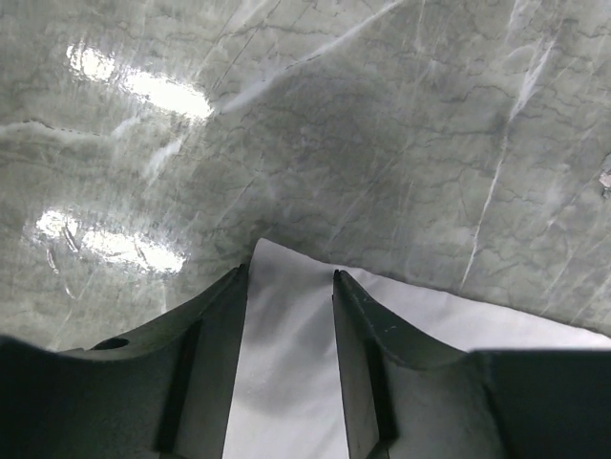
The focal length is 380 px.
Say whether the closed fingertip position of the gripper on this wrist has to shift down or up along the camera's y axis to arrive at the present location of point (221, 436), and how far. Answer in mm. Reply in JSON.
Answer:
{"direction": "down", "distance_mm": 41}

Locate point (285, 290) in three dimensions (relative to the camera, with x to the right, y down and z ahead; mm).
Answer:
(-8, 25, 158)

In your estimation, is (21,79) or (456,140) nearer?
(21,79)

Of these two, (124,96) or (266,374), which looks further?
(266,374)

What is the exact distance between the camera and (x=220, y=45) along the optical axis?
0.127m

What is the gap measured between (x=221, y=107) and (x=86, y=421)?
11.0 cm

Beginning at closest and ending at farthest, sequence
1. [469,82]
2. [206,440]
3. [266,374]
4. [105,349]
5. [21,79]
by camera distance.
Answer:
[105,349]
[206,440]
[21,79]
[469,82]
[266,374]

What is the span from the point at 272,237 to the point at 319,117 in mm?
50

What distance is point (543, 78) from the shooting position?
14.6cm

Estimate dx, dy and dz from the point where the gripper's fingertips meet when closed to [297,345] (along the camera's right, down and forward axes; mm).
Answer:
(3, 33, 18)

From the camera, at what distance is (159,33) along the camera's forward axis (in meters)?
0.123

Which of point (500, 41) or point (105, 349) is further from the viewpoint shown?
point (500, 41)

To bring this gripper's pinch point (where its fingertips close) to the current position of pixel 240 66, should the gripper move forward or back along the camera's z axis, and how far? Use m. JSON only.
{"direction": "back", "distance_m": 0.019}

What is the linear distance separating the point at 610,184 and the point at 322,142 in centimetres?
13.2

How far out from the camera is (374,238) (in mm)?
157

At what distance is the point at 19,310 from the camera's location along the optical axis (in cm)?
14.5

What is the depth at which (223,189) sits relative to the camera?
142 mm

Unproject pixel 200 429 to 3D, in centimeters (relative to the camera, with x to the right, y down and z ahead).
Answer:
(-2.4, 4.6, 8.6)

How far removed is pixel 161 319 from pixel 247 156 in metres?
0.070

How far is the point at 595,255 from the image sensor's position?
0.175 metres

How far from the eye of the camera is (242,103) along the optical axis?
0.134m

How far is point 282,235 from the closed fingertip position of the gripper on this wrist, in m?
0.016

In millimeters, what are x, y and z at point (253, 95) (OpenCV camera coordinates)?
(-18, -49, 133)

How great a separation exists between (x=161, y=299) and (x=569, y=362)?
0.476 ft

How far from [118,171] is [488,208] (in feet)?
0.489

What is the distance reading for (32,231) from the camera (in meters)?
0.137

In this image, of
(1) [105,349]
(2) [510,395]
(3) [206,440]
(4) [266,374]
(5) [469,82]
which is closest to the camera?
(2) [510,395]
